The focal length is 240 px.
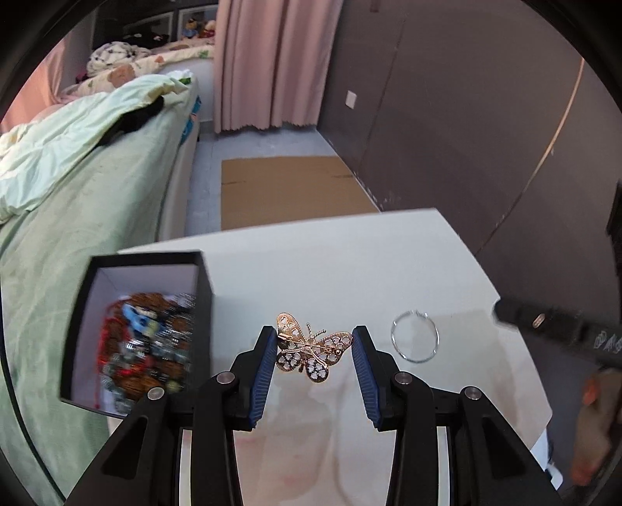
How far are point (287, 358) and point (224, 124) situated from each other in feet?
5.190

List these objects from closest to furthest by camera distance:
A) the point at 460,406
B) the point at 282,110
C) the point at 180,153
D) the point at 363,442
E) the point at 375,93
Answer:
the point at 460,406
the point at 363,442
the point at 180,153
the point at 375,93
the point at 282,110

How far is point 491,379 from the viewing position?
0.181 meters

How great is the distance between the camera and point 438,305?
230 mm

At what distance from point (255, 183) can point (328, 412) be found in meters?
1.058

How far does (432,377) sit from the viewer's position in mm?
182

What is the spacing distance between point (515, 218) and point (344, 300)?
57.5 cm

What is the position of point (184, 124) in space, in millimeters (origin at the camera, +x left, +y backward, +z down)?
(467, -658, -529)

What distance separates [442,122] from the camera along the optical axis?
1.944 ft

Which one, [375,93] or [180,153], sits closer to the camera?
[180,153]

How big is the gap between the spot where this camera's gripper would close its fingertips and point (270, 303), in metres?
0.083

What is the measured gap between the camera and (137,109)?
0.389 m

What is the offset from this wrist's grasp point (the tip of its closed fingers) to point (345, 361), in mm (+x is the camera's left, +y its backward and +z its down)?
(-26, -53, 38)

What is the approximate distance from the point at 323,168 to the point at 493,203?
2.939ft

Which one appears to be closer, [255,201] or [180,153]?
[180,153]

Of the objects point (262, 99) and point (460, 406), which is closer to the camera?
point (460, 406)

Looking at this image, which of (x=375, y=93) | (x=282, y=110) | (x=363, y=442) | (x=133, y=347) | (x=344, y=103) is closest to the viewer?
(x=133, y=347)

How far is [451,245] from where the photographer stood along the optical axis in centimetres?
28.9

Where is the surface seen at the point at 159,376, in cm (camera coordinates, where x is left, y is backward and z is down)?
(9.9, -12.1, 6.8)

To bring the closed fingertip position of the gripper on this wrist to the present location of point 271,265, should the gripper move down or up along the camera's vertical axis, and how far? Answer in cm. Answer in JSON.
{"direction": "up", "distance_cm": 4.0}

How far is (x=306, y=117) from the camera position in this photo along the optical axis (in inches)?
54.93

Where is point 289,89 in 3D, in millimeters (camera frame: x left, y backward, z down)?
(146, -1182, -1131)

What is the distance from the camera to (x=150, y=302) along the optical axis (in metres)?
0.161

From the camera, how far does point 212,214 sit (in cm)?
88.1

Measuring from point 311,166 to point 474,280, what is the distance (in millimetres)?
1121

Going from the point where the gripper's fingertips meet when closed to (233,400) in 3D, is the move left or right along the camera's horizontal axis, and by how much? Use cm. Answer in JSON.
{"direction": "left", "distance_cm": 2.5}

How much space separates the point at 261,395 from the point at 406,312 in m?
0.182
